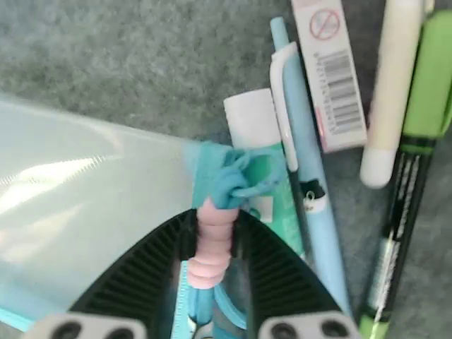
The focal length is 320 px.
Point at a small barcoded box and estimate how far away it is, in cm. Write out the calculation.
Position in the image: (335, 70)
Endpoints: (307, 77), (354, 67)
Span in the image = sqrt((354 - 307)^2 + (77 - 67)^2) = 48 px
Physical span ≈ 1.8 cm
Depth = focal length * physical span / span in the image = 320 * 1.8 / 48 = 12.0 cm
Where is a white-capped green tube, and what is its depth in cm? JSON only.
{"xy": [265, 176], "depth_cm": 13.4}
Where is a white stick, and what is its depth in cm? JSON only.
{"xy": [395, 85], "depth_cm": 12.3}
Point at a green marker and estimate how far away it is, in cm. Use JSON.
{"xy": [417, 141], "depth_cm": 12.4}
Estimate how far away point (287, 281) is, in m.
0.09
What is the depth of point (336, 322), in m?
0.07
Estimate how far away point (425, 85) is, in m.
0.12
